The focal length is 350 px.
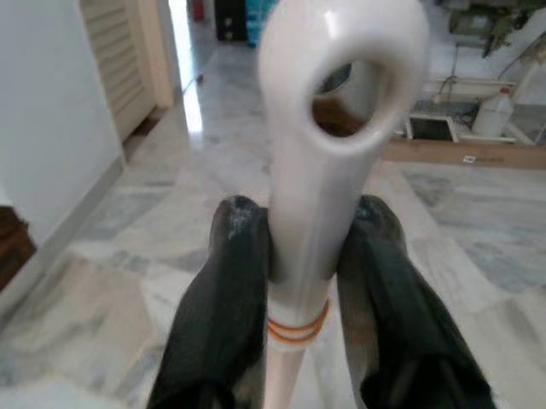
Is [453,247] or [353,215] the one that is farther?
[453,247]

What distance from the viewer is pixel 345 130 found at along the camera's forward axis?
0.068m

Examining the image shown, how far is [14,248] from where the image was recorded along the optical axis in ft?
2.954

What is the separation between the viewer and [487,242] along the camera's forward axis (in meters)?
1.170

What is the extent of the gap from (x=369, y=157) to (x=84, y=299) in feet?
3.523

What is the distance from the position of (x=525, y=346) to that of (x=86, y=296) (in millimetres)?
1163

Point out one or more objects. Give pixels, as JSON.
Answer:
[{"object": "broom handle", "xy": [320, 128]}]

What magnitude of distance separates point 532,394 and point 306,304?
0.984m

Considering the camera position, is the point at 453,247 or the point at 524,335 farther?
the point at 453,247

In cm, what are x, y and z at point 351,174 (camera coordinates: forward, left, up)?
(6.7, -1.4, 0.6)

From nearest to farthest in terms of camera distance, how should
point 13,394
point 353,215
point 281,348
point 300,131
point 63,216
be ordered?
point 300,131
point 353,215
point 281,348
point 13,394
point 63,216

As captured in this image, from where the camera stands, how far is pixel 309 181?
0.226 ft

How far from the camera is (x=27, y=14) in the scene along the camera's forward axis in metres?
0.902

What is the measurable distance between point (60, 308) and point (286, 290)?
3.425 ft

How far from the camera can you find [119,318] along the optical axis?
0.907 m

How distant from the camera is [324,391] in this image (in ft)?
2.563

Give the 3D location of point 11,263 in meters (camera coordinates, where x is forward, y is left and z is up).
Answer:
(0.890, 0.685, -0.154)

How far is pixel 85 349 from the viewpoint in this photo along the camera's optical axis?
845 millimetres
